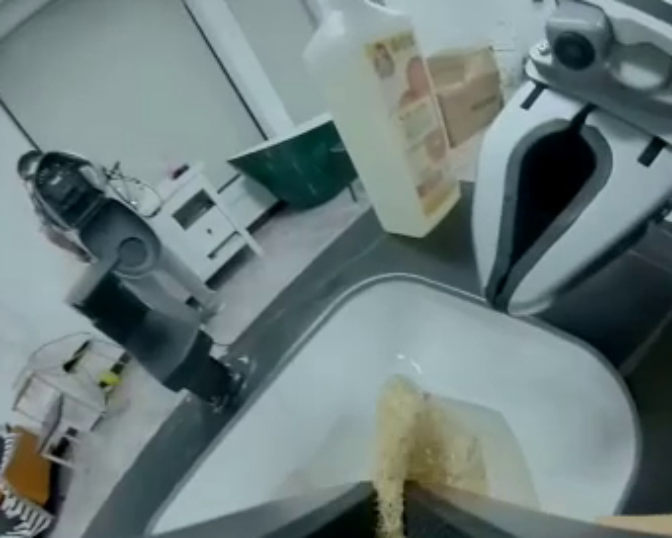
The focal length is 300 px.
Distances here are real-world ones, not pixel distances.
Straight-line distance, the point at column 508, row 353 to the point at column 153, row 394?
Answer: Roughly 227.4 centimetres
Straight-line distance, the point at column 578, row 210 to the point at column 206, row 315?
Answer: Roughly 231.1 centimetres
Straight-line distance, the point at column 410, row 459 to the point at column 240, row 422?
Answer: Roughly 24.1 centimetres
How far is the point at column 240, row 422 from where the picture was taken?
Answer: Roughly 28.2 centimetres
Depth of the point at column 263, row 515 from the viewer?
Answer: Roughly 6.4 centimetres
